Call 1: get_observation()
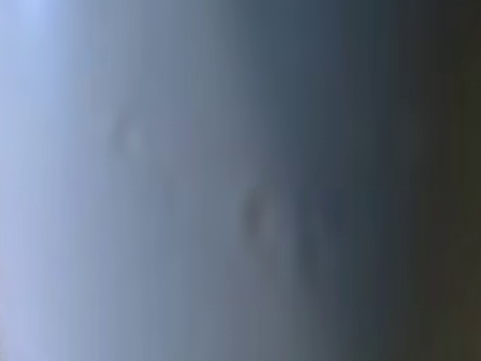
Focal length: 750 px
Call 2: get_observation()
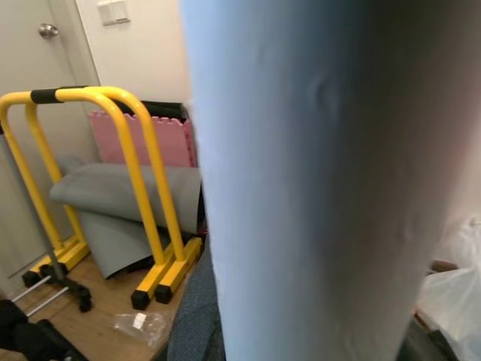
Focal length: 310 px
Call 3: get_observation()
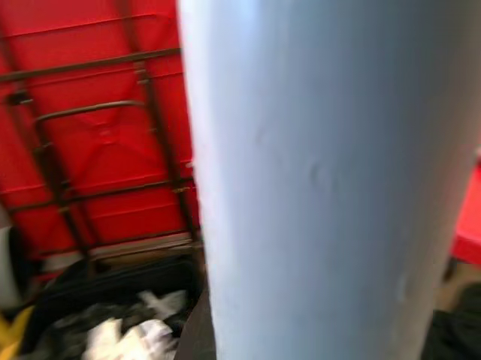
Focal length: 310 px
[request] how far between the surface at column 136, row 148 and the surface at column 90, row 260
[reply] 40.6 cm.
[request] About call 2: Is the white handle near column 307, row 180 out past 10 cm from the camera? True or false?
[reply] False.
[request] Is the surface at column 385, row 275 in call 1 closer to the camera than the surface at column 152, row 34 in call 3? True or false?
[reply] True.
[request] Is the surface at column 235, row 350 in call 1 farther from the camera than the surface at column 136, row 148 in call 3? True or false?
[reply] False.
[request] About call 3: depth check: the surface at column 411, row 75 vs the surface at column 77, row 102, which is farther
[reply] The surface at column 77, row 102.
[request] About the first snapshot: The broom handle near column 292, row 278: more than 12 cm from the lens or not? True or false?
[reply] False.
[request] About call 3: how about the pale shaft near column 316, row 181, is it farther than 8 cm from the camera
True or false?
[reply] False.
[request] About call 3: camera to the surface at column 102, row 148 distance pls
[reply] 87.0 cm.
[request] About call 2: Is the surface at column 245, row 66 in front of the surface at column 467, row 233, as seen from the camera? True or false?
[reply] True.
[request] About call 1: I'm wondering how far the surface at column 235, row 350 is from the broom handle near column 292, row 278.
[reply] 0.8 cm.
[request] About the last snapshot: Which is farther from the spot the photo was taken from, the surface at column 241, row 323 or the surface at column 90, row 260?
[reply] The surface at column 90, row 260.
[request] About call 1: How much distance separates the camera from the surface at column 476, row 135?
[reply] 6.3 cm.
